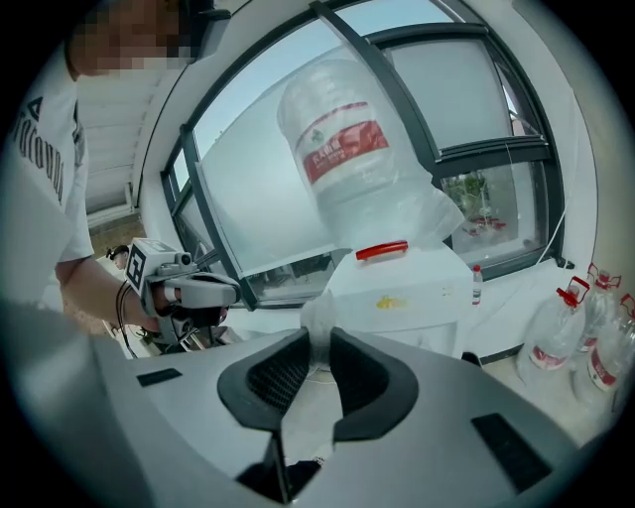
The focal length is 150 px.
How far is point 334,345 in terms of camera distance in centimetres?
9.2

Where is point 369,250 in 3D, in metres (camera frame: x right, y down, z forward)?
(0.103, -0.007, 0.302)

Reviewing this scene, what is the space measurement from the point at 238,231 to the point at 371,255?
1286 mm

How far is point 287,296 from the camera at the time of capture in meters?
1.451

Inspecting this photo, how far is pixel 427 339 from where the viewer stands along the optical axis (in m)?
0.281

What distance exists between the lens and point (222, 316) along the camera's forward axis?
8.24 inches

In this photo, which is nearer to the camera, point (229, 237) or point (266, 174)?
point (266, 174)

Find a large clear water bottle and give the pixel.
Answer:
[348,149]

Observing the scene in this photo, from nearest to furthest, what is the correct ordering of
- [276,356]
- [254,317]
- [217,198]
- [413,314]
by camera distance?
[276,356] → [413,314] → [217,198] → [254,317]

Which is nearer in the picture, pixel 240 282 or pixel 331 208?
pixel 331 208

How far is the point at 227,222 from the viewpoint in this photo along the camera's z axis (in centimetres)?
126.4

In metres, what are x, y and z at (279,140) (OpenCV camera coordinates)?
(-0.265, -0.744, 0.823)

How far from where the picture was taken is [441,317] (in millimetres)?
222

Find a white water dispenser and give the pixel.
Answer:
(403, 298)

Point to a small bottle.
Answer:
(477, 286)

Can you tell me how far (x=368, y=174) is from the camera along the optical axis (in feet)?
0.749

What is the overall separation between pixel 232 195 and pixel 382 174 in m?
1.298

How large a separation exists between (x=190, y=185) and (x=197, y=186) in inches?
7.17

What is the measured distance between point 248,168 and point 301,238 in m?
0.680

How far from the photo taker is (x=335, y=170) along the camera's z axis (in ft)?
0.818
